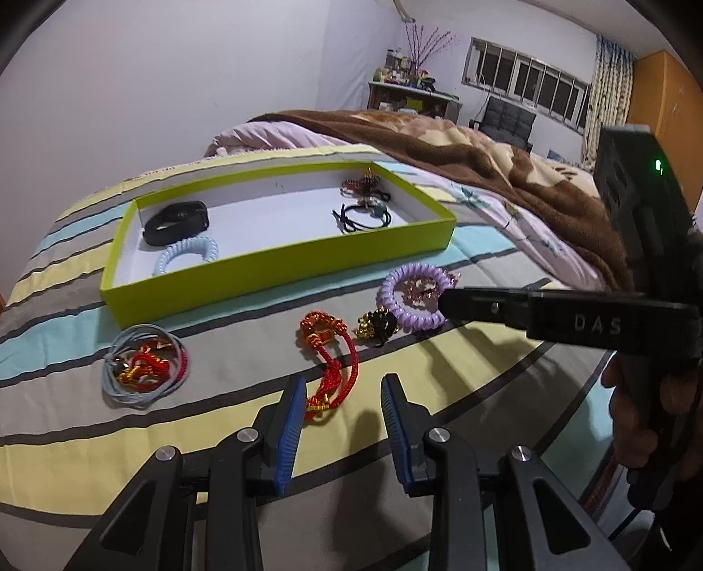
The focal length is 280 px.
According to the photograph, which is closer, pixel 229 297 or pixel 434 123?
pixel 229 297

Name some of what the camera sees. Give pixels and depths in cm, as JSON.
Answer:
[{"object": "striped bedspread", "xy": [240, 377], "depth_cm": 13.3}]

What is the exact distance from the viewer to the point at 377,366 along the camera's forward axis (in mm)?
150

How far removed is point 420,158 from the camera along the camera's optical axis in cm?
67.2

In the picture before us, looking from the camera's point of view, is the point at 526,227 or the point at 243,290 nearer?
the point at 243,290

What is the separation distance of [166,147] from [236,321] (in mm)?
1304

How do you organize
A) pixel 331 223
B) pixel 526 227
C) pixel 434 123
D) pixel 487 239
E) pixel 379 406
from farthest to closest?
pixel 434 123 > pixel 526 227 > pixel 487 239 > pixel 331 223 > pixel 379 406

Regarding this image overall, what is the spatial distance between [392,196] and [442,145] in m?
0.502

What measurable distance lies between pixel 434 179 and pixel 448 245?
33.0 centimetres

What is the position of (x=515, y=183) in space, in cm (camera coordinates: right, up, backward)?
(46.7, 30.2, -66.3)

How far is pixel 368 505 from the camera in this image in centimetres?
9.2

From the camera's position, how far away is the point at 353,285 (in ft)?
0.647

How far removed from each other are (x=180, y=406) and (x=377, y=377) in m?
0.107

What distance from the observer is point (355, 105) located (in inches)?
78.77

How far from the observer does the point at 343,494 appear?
0.095m

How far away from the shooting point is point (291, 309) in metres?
0.173

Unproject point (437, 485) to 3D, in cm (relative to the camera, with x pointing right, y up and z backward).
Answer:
(2.3, -5.2, -5.8)

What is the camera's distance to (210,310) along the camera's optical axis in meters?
0.162
